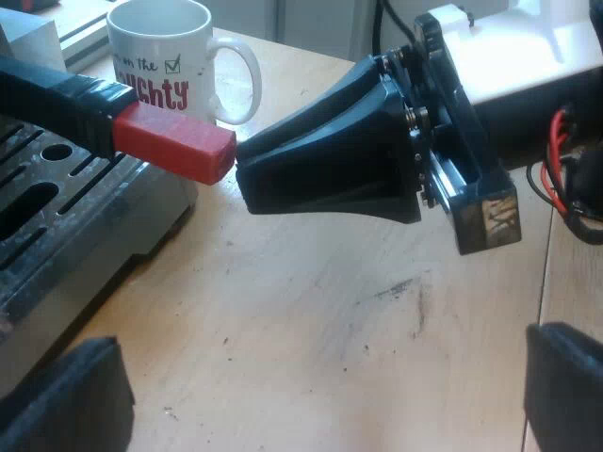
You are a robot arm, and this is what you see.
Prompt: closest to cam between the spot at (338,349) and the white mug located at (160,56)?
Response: the spot at (338,349)

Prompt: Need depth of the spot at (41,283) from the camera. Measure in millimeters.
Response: approx. 301 mm

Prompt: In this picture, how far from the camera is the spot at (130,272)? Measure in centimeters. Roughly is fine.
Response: approx. 38 cm

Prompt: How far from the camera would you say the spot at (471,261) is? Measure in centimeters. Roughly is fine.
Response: approx. 41 cm

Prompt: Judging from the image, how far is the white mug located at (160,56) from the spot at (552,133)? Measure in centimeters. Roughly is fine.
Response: approx. 32 cm

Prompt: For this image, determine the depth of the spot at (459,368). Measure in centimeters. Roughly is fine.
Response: approx. 34 cm

